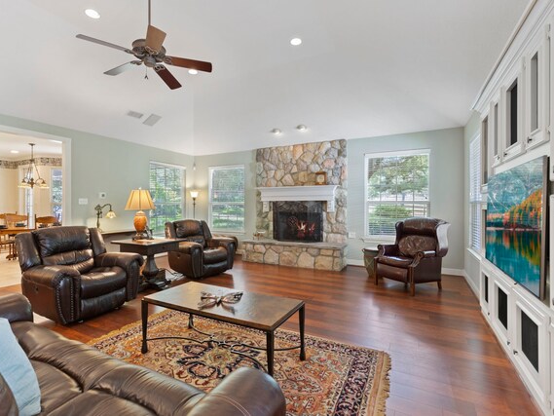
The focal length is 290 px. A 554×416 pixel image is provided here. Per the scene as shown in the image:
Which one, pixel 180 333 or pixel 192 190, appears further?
pixel 192 190

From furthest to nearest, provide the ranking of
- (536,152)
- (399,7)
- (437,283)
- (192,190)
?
(192,190) → (437,283) → (399,7) → (536,152)

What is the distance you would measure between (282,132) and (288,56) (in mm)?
2152

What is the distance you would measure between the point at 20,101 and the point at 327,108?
469cm

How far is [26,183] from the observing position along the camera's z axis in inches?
286

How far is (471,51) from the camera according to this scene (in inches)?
117

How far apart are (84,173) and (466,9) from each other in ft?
19.1

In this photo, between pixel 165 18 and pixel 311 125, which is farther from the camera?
pixel 311 125

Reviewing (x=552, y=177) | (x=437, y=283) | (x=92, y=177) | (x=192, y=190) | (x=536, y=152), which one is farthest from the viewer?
(x=192, y=190)

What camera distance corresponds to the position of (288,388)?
1.99 m

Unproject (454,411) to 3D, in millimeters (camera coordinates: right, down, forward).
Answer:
(1075, 1240, 1832)

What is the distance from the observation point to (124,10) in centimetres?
297

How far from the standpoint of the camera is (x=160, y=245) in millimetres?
4192

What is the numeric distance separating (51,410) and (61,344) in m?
0.57

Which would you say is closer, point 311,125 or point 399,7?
point 399,7

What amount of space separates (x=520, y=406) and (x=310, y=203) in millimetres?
4664

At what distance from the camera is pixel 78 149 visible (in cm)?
507

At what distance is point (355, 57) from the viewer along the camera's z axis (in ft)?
12.5

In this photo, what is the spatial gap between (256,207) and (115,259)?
3.84m

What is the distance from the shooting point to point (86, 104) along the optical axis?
15.0 ft

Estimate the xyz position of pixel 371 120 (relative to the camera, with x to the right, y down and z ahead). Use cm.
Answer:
(167, -156, 528)

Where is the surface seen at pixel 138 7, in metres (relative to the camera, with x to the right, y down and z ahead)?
(-1.41, -2.04, 2.92)

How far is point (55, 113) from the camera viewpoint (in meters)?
4.51
